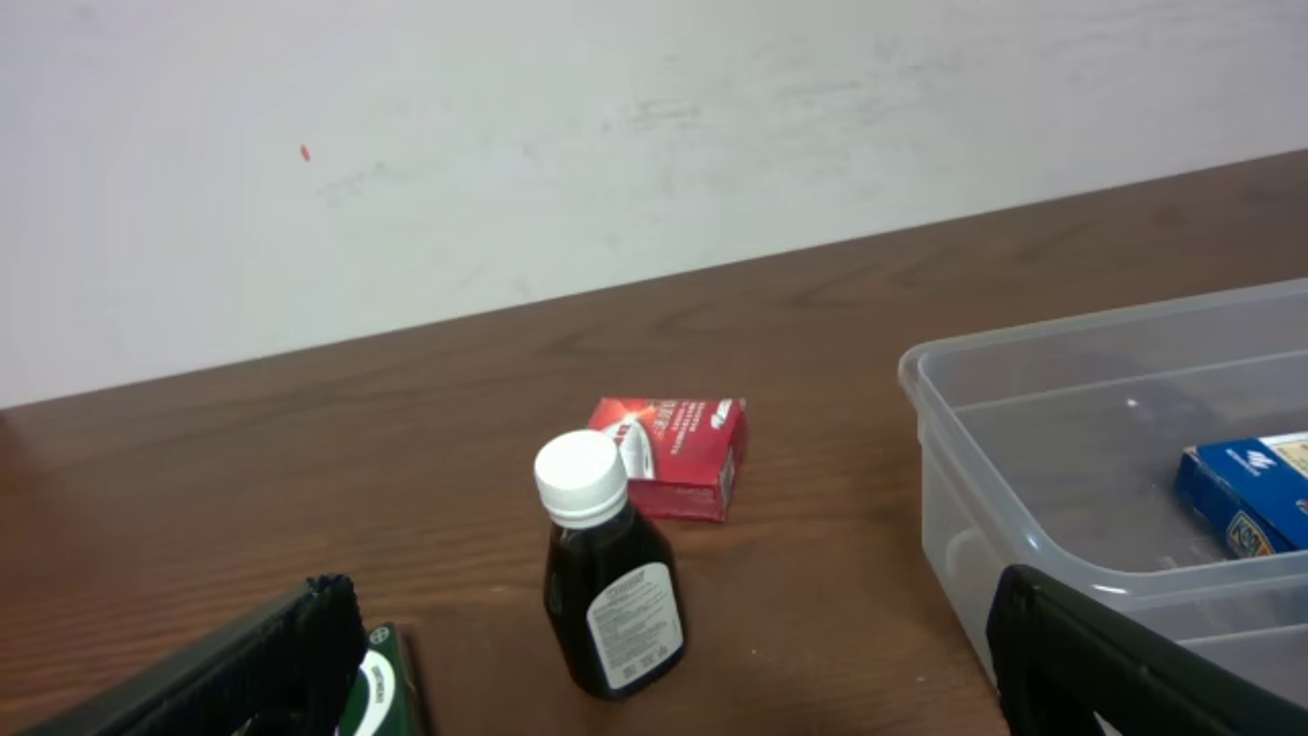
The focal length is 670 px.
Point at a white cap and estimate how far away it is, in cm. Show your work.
Position in the image: (579, 463)
Edges: (566, 434), (596, 525)
Size in pixels = √((596 - 566)² + (525 - 434)²) = 96 px
Actual size ≈ 3.3 cm
Distance = focal length · actual size / size in pixels = 670 · 3.3 / 96 = 23.0 cm
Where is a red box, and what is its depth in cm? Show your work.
Position in the image: (679, 436)
Edges: (668, 399), (668, 518)
Size in pixels = 518 - 399 = 119 px
Actual size ≈ 6.7 cm
Distance = focal length · actual size / size in pixels = 670 · 6.7 / 119 = 37.7 cm
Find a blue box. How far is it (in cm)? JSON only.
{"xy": [1241, 477], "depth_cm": 26.7}
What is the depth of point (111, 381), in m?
0.597
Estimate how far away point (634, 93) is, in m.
0.527
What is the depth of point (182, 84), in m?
0.487
